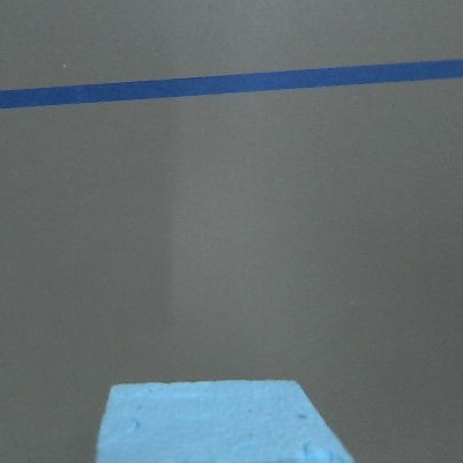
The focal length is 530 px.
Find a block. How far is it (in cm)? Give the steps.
Location: (215, 431)
Endpoints: (99, 431), (331, 431)
Apparent span = 331 - 99 = 232 px
Physical span ~ 5.2 cm
Depth = focal length * physical span / apparent span = 530 * 5.2 / 232 = 11.9 cm
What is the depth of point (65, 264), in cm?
30.1
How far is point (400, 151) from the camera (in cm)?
29.4
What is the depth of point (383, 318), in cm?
29.8
